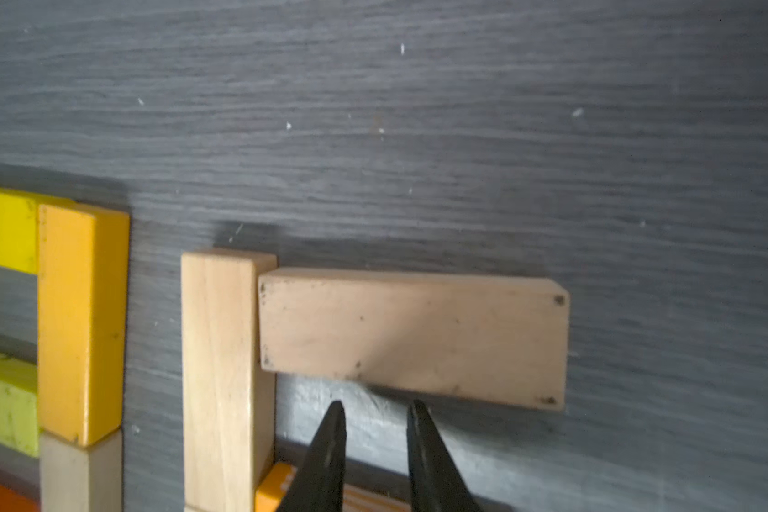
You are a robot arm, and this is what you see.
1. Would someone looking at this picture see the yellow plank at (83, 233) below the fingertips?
No.
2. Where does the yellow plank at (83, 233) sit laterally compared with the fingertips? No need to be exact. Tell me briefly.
Something like 11 cm left.
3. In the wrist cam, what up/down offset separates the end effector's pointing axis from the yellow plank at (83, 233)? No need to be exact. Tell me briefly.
4 cm up.
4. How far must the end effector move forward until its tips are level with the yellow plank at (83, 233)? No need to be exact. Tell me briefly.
Around 4 cm to go.
